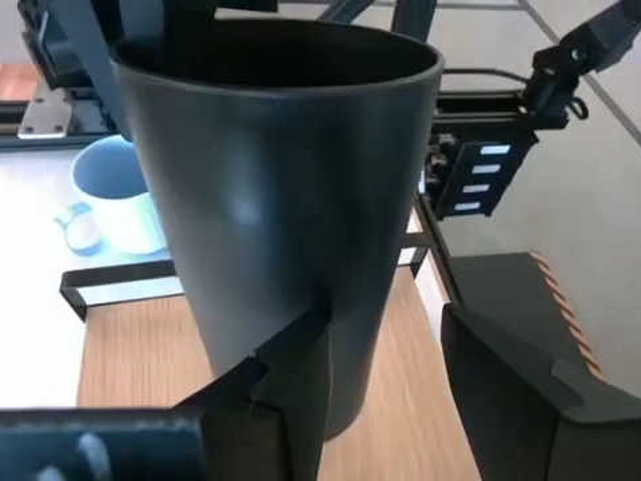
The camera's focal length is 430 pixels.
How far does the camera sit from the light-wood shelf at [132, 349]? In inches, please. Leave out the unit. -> 9.9
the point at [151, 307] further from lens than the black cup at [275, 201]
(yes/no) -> Yes
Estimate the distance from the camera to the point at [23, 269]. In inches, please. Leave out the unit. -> 18.1
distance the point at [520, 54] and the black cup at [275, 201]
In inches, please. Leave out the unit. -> 114.3
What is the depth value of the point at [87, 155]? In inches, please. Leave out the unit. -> 16.4
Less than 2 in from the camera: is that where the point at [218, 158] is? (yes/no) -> No
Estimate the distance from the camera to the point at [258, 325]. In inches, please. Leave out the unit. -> 4.4
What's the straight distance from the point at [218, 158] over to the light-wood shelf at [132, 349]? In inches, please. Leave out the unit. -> 8.1
